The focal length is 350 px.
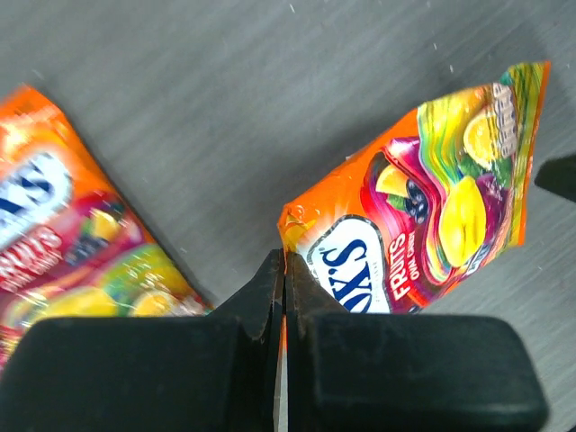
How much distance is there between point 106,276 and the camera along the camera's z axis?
0.674 feet

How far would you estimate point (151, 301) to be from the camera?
211mm

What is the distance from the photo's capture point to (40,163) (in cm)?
19.5

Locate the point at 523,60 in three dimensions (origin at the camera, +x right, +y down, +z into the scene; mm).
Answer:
(155, -103, 230)

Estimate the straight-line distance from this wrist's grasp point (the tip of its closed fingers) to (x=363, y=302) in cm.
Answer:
5.1

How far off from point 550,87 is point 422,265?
0.543 feet

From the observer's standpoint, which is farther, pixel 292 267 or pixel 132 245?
pixel 132 245

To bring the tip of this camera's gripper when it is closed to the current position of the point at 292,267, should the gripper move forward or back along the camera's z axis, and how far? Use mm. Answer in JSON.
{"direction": "back", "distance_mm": 29}

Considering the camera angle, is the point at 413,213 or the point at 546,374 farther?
the point at 546,374

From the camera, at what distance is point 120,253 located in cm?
20.6

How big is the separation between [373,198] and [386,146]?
0.082ft

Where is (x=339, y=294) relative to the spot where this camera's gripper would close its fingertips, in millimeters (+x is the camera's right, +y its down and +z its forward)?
(26, 19, 14)

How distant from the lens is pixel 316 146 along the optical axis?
225 mm

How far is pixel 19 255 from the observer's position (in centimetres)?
19.7

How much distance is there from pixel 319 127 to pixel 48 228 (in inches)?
6.71

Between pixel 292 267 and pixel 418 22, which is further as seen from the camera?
pixel 418 22

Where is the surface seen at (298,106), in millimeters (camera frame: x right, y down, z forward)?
(6, -69, 220)

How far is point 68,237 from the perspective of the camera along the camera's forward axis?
0.659 ft

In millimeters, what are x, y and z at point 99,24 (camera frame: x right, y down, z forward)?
(-109, -111, 201)

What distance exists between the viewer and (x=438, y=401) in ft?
0.098

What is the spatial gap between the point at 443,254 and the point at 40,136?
228 millimetres

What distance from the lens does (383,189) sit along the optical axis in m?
0.158

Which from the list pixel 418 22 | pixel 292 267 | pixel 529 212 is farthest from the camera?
pixel 529 212

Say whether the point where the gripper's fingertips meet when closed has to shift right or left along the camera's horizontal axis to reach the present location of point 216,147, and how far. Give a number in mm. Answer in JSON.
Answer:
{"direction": "left", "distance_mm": 42}

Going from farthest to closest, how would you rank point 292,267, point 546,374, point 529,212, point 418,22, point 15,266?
point 546,374
point 529,212
point 418,22
point 15,266
point 292,267

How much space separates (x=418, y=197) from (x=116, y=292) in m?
0.176
